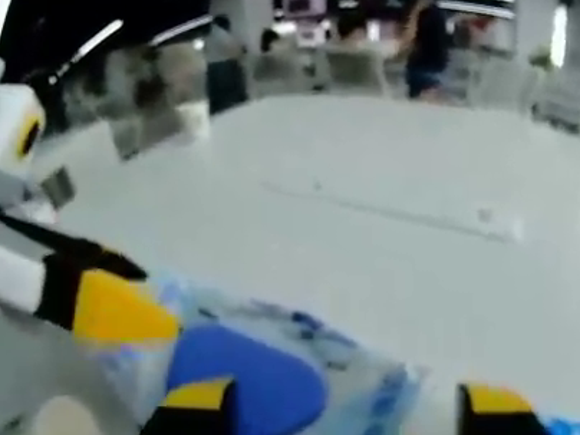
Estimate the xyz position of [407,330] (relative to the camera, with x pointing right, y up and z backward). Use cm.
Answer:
(7.6, -7.5, -18.1)

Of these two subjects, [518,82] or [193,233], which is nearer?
[193,233]

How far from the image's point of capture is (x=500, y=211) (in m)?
0.28

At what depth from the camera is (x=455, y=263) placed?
0.23 m

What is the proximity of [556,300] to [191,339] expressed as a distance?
0.28 m

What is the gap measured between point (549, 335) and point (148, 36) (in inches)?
226.25

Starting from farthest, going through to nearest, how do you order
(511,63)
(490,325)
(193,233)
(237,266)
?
(511,63), (193,233), (237,266), (490,325)

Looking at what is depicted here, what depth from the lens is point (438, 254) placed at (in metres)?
0.24

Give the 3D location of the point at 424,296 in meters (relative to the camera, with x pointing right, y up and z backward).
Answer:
(0.098, -0.057, -0.203)

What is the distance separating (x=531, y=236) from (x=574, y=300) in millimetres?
92

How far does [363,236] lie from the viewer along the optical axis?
275 mm

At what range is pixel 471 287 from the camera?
0.20m

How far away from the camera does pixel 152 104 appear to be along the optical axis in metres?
4.40

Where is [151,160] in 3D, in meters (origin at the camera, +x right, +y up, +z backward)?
(-0.298, 0.127, -0.598)

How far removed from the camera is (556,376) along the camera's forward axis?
118 mm

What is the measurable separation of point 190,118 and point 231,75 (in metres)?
2.94

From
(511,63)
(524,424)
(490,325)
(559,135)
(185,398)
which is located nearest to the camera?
(524,424)

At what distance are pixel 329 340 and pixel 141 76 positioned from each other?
5.27 meters

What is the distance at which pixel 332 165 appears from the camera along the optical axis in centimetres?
41.9

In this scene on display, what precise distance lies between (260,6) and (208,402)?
6283 mm

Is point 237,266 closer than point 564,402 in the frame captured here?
No

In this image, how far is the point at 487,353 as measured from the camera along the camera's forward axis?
15.0 centimetres

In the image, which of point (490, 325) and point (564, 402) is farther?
point (490, 325)
